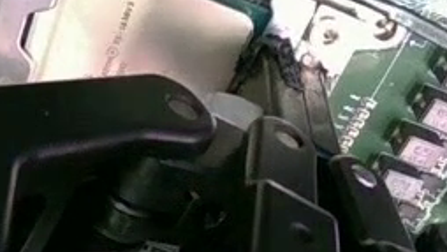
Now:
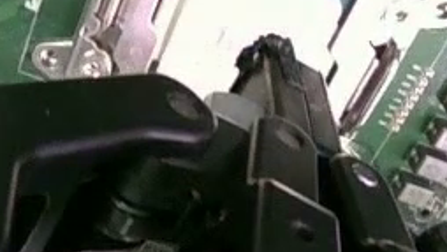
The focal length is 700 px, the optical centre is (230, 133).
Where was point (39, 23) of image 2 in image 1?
out of view
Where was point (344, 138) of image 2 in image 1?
hidden
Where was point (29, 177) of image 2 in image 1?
on the gripper
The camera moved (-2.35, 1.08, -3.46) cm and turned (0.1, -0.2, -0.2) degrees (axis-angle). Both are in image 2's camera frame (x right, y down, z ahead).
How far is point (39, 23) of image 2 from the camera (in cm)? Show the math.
In image 1: out of view, so can't triangulate
Estimated depth ≈ 19.2 cm
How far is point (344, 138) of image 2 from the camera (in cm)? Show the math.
In image 1: hidden, so can't triangulate
Estimated depth ≈ 20.6 cm
